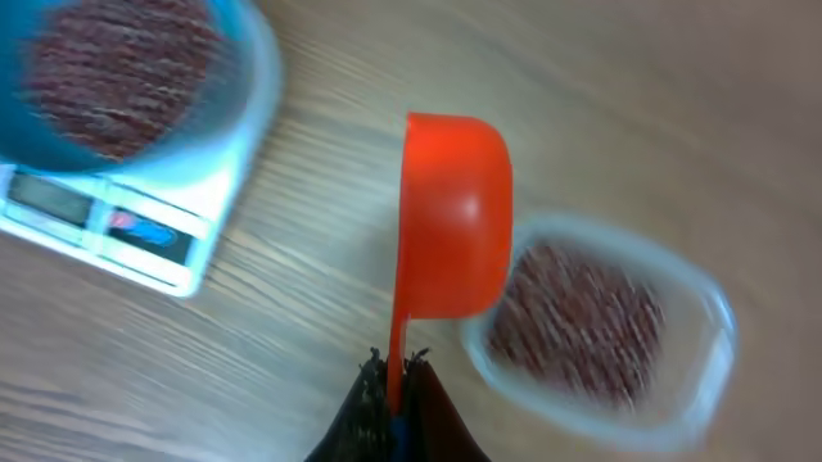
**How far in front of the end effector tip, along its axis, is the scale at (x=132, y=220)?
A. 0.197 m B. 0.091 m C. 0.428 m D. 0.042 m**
A.

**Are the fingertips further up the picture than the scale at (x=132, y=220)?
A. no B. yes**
A.

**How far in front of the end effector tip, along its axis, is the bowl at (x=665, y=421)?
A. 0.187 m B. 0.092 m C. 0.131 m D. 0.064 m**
C.

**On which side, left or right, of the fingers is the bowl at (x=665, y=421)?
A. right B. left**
A.

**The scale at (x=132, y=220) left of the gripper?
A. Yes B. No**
A.

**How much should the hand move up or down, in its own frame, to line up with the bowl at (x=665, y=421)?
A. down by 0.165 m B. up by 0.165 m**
A.

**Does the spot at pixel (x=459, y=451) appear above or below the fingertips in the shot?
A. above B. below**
B.

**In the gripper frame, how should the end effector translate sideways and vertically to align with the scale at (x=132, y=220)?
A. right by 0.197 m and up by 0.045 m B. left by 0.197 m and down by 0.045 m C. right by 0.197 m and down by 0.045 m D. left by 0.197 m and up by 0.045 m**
B.

